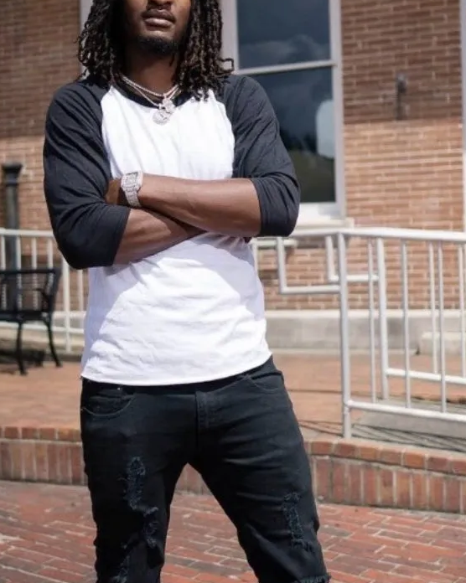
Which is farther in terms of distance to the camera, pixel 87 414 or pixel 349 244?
pixel 349 244

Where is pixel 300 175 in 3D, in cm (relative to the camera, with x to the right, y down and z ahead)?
(63, -110, 995)

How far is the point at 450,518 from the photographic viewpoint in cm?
480

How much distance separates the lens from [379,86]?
9.51 metres

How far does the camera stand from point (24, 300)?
894 cm

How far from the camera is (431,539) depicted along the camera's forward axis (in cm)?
445

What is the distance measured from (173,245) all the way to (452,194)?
7528mm

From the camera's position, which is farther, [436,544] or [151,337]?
[436,544]

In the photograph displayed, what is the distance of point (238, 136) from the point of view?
2.20 meters

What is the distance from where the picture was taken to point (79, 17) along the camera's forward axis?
10712 mm

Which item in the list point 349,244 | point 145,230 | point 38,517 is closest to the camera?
point 145,230

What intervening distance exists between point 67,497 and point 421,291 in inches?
184

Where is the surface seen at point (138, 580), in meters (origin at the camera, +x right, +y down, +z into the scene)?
(-0.19, 0.59, 2.07)

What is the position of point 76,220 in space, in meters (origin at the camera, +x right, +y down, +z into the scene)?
(-0.31, -0.14, 2.01)

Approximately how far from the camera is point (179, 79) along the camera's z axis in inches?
86.8

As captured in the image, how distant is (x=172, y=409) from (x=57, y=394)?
197 inches

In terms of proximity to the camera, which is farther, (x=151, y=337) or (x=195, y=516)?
(x=195, y=516)

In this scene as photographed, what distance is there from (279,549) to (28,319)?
20.7ft

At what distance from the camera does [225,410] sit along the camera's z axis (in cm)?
204

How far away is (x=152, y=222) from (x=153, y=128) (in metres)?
0.23

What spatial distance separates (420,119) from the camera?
369 inches

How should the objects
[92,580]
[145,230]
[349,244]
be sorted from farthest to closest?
[349,244] > [92,580] > [145,230]

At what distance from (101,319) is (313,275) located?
7731 millimetres
